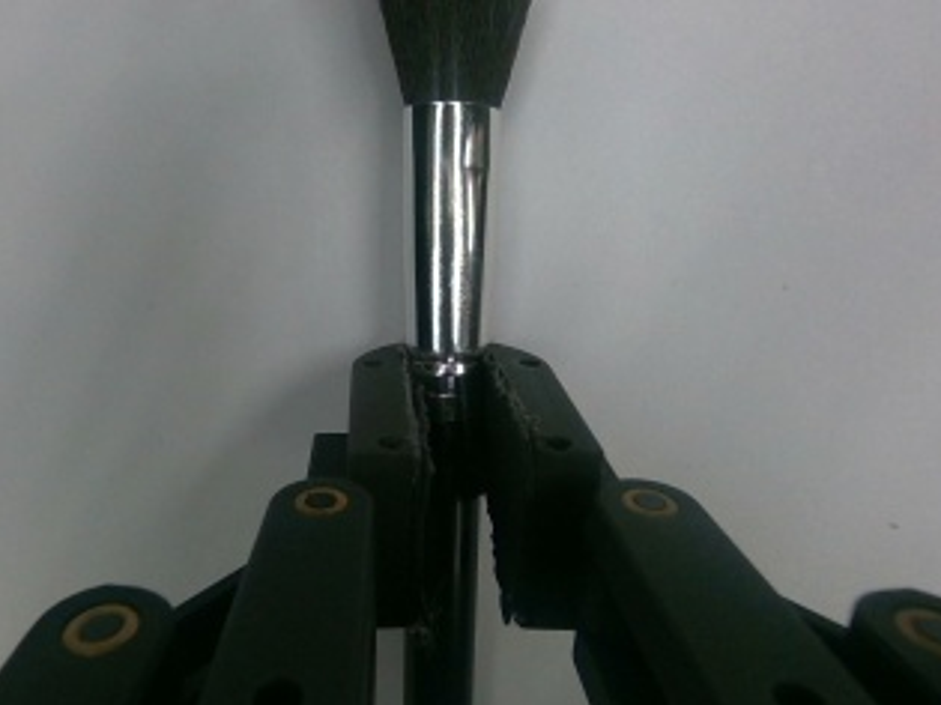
Query: Width across the silver ferrule, please. Use centimetres. Digits only.
Result: 1.0
Query: Tell me how long the silver ferrule is, end to end. Use centimetres. Digits only.
Result: 3.4
Query: Report the depth value at the thin black brush at pixel 452,37. Use centimetres. Digits only.
Result: 8.0
